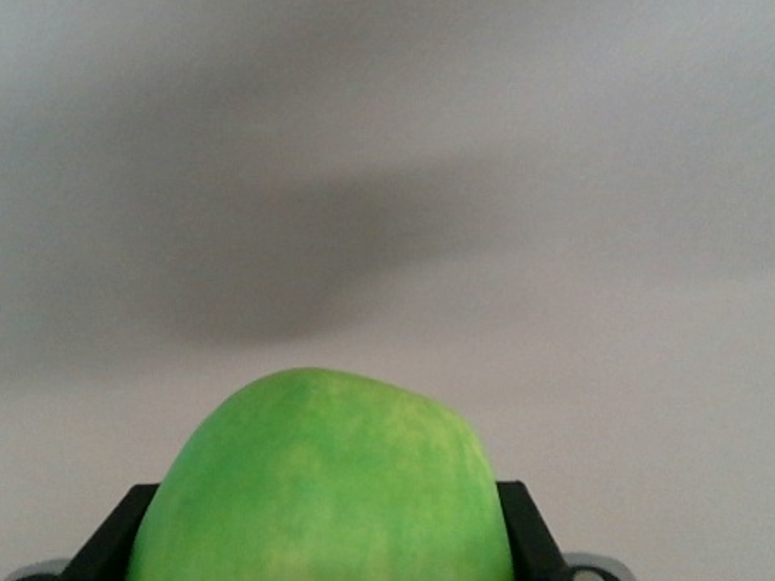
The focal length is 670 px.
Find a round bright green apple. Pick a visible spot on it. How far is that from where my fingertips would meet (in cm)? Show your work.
Where the fingertips would meet: at (329, 502), depth ~ 16.4 cm
Round bright green apple: at (321, 531), depth ~ 10.4 cm
Ahead = object depth - fingertip depth = 10.4 - 16.4 = -6.0 cm
Right of the fingertips ~ 0.3 cm
Down from the fingertips ~ -1.7 cm
Straight-line distance = sqrt(ahead**2 + right**2 + down**2) = sqrt((-6.0)**2 + 0.3**2 + (-1.7)**2) = 6.2 cm
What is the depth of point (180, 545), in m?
0.11
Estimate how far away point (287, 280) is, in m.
0.29
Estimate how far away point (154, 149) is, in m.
0.26
